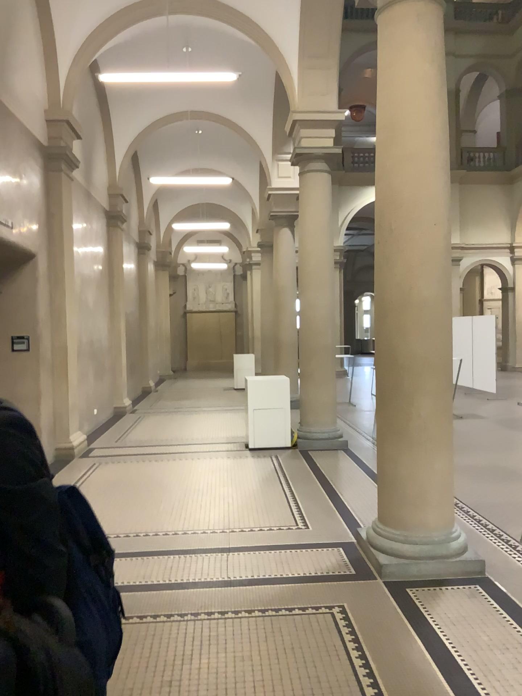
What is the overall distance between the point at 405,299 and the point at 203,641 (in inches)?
98.0

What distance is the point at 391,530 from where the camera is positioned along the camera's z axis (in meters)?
4.09

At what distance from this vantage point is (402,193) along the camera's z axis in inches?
158

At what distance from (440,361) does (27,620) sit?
348cm

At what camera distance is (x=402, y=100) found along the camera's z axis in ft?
13.0

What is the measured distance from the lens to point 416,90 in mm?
3973

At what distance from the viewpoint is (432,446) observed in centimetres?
402

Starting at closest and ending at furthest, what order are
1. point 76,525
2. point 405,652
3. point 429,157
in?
1. point 76,525
2. point 405,652
3. point 429,157

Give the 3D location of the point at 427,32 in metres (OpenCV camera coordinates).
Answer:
(1.14, -2.09, 3.96)

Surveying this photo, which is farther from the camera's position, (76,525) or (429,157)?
(429,157)

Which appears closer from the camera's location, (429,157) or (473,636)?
(473,636)

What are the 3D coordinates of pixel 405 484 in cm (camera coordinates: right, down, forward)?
(101, 100, 407)

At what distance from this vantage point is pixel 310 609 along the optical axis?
344cm

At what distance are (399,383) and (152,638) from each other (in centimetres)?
224

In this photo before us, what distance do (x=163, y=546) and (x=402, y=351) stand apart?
7.66 feet

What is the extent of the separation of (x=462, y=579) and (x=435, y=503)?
507mm

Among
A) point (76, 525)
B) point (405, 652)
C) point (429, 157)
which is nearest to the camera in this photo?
point (76, 525)

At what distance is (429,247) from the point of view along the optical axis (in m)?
3.99

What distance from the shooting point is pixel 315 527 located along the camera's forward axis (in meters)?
4.76

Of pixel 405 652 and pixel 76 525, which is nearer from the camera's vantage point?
pixel 76 525

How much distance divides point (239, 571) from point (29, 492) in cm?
310

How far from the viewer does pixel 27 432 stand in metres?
1.30

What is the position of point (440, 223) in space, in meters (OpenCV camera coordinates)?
(1.24, -0.81, 4.01)
